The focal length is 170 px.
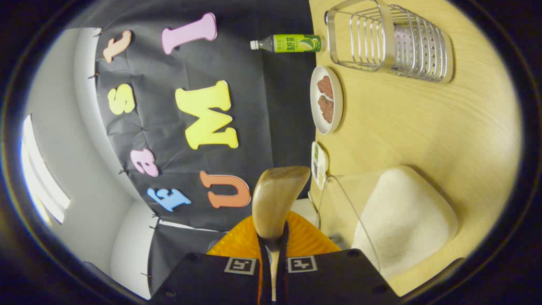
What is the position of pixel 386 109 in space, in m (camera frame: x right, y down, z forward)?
(0.211, -0.086, 0.244)

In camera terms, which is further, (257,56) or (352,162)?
(257,56)

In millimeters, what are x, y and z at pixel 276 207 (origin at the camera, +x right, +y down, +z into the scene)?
(4, 38, 96)

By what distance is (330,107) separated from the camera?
0.437 m

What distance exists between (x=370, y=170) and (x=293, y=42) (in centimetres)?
41.5

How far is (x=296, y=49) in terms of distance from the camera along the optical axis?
0.380 metres

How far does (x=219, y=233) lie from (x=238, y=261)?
1211 millimetres

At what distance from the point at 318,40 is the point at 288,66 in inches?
10.31

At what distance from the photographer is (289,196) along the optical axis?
9.6 centimetres

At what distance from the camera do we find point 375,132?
0.290m

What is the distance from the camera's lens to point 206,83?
0.646 meters

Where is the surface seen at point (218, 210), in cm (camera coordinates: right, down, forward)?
(-34.5, 44.9, 102.6)

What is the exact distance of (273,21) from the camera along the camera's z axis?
476 mm

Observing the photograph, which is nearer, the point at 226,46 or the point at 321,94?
the point at 321,94

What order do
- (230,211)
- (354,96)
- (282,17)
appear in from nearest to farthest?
(354,96)
(282,17)
(230,211)

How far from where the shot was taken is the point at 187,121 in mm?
752

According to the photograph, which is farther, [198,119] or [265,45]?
[198,119]

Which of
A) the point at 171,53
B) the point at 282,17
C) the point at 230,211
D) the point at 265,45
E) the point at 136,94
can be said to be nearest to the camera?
the point at 265,45

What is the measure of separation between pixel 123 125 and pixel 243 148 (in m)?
0.863

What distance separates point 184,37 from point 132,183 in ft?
4.198

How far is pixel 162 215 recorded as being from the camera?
1.131m

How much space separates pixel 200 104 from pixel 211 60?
24.0 cm

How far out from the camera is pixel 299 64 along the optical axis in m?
0.593
